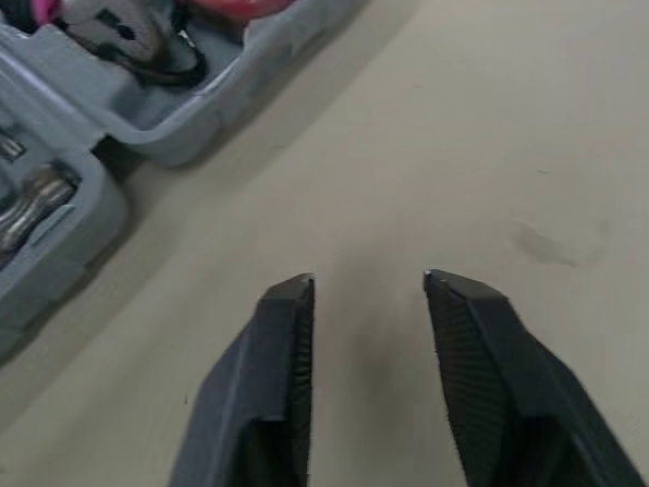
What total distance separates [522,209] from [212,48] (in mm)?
123

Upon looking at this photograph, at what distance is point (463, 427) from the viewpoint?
0.074m

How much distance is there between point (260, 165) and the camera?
0.466ft

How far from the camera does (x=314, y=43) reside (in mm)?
160

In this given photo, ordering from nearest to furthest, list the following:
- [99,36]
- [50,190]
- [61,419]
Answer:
[61,419]
[50,190]
[99,36]

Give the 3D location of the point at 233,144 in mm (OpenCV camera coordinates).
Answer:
(-31, -34, 147)

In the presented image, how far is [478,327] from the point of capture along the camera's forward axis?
0.223 ft

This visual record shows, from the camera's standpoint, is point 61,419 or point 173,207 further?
point 173,207

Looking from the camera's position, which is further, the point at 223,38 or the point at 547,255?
the point at 223,38

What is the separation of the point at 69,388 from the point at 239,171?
81 millimetres

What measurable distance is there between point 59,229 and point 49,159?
0.036 meters

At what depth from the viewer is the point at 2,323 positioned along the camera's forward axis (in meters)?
0.123

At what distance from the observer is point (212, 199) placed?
0.456 feet

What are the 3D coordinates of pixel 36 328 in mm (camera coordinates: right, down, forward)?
(-88, 26, 130)

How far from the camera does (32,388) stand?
121 mm

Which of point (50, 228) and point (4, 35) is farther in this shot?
point (4, 35)

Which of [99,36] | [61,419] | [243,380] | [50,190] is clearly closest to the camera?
[243,380]

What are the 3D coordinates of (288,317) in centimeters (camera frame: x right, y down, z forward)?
(-0.6, 1.2, 7.1)

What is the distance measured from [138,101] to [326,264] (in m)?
0.091

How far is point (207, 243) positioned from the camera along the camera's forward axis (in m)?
0.133

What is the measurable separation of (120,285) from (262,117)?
0.073 m

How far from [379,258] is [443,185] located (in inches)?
1.28

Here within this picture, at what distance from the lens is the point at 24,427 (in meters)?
0.117
